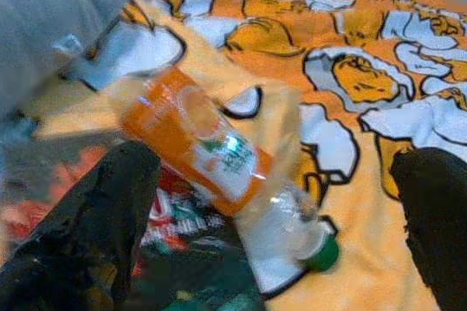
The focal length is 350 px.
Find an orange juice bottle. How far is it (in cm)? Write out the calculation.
Pixel: (176, 119)
Edge pixels: (144, 93), (259, 191)
Size in pixels = sqrt((259 - 144)^2 + (191 - 93)^2) = 151 px
True size: about 9.2 cm
Distance from the camera = focal length * true size / size in pixels = 350 * 9.2 / 151 = 21.3 cm
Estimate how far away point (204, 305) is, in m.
0.21
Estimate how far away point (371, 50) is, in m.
0.59
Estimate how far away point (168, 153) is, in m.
0.21
